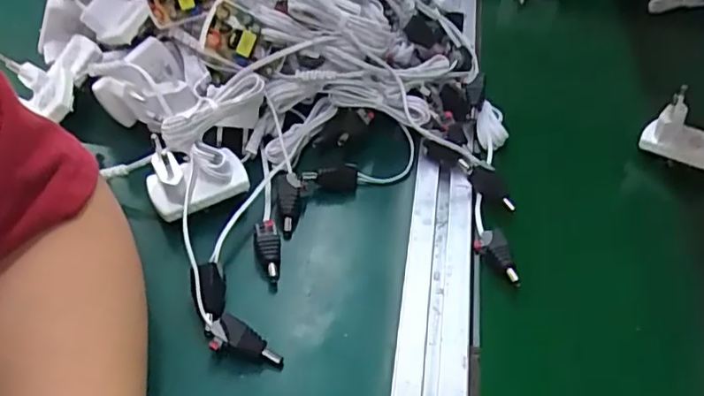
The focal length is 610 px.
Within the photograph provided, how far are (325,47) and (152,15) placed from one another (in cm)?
12.3

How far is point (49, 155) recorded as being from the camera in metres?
0.29

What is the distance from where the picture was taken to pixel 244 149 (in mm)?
433

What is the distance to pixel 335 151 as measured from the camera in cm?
43.1

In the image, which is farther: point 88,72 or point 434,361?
point 88,72

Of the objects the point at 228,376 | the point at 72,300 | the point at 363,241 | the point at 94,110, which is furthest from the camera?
the point at 94,110

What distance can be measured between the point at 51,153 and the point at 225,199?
11.8 centimetres

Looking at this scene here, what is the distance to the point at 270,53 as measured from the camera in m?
0.43

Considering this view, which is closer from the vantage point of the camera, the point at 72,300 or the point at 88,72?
the point at 72,300

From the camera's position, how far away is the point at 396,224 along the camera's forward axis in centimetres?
40.1

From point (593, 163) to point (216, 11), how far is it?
595 mm

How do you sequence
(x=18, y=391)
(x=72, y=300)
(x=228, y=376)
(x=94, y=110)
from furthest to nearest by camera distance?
(x=94, y=110), (x=228, y=376), (x=72, y=300), (x=18, y=391)

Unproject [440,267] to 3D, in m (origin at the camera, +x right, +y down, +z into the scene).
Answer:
(0.056, 0.044, 0.385)

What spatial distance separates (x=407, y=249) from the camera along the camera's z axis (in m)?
0.39

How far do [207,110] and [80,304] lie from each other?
156mm

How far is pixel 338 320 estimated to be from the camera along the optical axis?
1.128 feet

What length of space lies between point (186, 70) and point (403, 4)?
18.6cm

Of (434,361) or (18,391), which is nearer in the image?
(18,391)

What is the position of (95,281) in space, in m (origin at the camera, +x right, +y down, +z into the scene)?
(-0.123, 0.040, 0.291)

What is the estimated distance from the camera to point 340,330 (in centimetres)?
34.0

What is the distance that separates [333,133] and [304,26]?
0.08 meters

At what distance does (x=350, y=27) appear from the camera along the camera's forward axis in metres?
0.41

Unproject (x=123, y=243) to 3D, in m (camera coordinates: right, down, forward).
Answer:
(-0.117, 0.023, 0.310)
